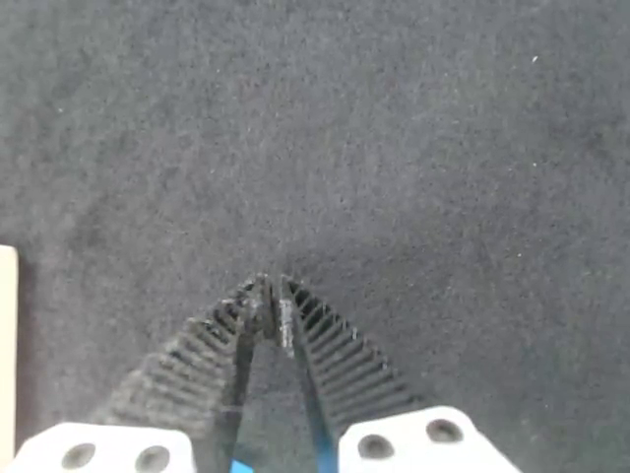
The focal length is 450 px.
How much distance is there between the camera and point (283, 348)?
13.2cm

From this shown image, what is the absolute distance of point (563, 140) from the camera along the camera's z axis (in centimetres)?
13.5

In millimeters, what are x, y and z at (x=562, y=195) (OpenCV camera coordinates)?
(77, -10, 137)

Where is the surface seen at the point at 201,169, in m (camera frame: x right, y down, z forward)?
(-0.031, -0.017, 0.127)

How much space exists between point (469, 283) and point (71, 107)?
12.4 cm

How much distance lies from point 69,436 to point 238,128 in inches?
3.34

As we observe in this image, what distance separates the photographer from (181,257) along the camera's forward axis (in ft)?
0.42

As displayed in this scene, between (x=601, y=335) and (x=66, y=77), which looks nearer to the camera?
(x=66, y=77)

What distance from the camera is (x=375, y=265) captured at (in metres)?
0.13

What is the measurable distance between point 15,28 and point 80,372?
3.78 inches

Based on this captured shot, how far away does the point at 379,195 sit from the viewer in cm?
13.2

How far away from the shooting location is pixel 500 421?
5.57 inches

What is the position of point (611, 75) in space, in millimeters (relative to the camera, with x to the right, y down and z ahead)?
(91, -47, 135)

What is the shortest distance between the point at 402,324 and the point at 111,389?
3.43 inches

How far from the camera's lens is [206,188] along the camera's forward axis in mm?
127

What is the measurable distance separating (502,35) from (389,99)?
38mm

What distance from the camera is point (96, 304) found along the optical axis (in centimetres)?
12.7

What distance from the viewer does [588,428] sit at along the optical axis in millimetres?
144

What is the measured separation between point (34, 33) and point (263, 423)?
0.412 feet
